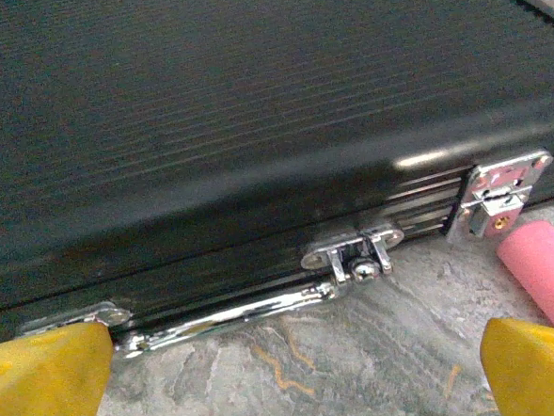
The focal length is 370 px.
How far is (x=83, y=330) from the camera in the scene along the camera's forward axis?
87 mm

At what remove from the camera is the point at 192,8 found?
172 mm

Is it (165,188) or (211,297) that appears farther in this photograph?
(211,297)

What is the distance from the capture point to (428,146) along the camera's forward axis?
10.3 cm

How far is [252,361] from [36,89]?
0.428ft

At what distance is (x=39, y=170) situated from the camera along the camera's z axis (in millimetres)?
110

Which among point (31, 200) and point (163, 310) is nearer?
point (31, 200)

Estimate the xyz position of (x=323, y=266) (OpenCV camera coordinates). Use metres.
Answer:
(0.016, 0.020, 0.125)

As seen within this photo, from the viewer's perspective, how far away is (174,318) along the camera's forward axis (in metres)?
0.14

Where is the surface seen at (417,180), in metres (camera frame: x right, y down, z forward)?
(0.042, -0.008, 0.108)

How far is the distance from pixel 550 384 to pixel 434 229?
6.7 centimetres

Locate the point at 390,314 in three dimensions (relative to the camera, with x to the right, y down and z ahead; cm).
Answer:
(4.4, 4.1, 14.0)

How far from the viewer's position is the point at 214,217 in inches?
4.04

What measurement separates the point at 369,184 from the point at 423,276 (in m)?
0.06

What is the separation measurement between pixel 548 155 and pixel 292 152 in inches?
3.06

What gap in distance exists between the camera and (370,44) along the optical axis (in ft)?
0.44

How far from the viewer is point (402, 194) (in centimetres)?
11.1

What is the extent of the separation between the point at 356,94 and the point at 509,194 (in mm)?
60

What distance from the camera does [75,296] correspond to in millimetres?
111

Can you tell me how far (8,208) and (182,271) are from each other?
0.164 feet

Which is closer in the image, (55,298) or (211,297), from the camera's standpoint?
(55,298)
